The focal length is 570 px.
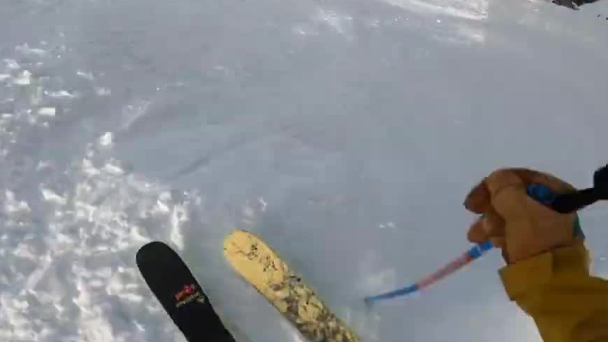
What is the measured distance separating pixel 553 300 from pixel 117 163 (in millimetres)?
3334

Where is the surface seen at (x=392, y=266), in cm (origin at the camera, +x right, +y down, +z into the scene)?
(57, 62, 375)

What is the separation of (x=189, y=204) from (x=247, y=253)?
0.66 meters

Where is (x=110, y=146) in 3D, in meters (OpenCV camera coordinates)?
(-1.53, -0.20, 4.53)

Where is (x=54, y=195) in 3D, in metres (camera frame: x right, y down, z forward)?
(-1.78, 0.17, 4.10)

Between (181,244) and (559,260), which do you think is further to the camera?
(181,244)

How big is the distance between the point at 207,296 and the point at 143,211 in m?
0.84

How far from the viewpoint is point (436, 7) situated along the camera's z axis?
31.2 feet

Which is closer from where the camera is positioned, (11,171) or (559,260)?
(559,260)

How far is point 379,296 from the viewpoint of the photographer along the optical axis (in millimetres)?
3511

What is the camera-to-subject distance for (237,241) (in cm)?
366

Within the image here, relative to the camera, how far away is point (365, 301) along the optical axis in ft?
11.6

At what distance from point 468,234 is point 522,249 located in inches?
10.6

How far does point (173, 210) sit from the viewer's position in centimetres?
397

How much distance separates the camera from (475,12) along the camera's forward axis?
9.35 m

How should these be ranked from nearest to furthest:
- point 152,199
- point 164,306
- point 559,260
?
1. point 559,260
2. point 164,306
3. point 152,199

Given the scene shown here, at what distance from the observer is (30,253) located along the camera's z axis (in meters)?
3.71

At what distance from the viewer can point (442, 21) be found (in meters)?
8.73

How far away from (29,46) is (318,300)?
169 inches

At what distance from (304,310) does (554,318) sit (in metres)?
1.71

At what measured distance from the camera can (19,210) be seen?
3.99 meters

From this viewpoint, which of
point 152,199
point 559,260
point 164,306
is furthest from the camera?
point 152,199

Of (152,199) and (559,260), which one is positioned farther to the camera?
(152,199)
